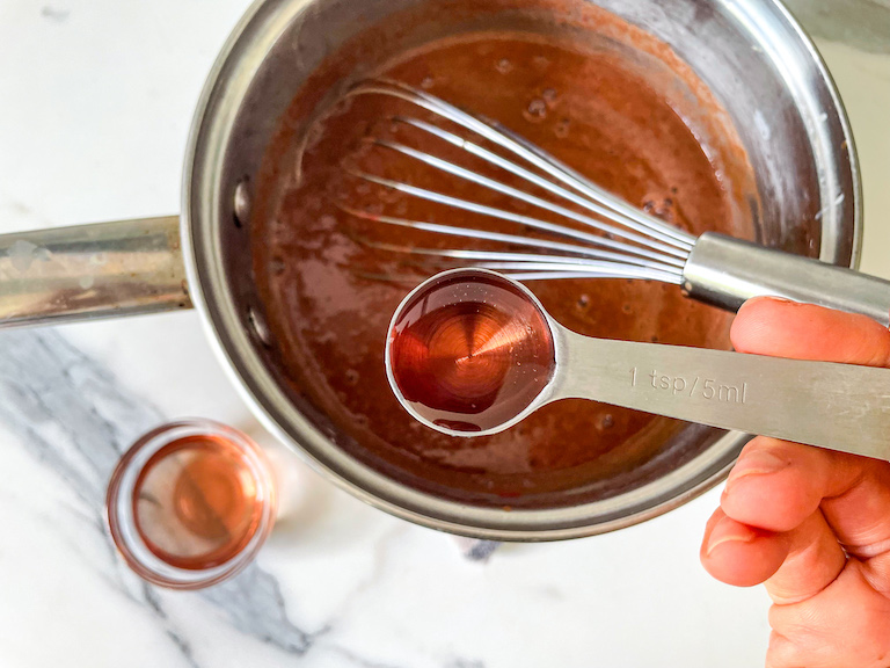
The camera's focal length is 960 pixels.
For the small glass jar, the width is 48 mm.
